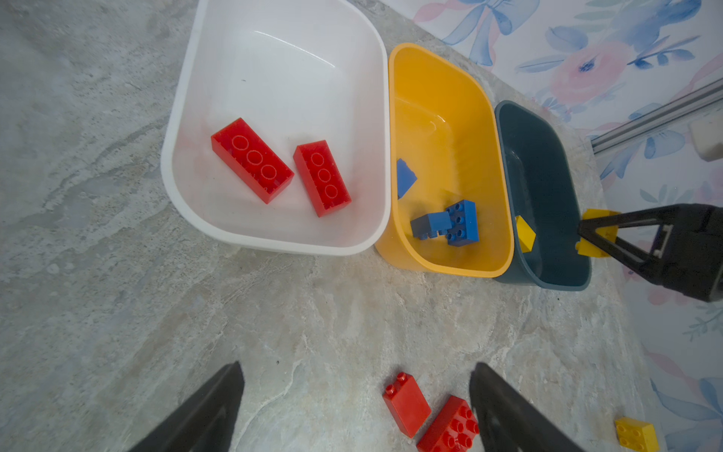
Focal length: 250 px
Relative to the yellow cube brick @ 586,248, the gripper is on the left.
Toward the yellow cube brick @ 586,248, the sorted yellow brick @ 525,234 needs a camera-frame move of 2 cm to the right, 1 cm down and 7 cm back.
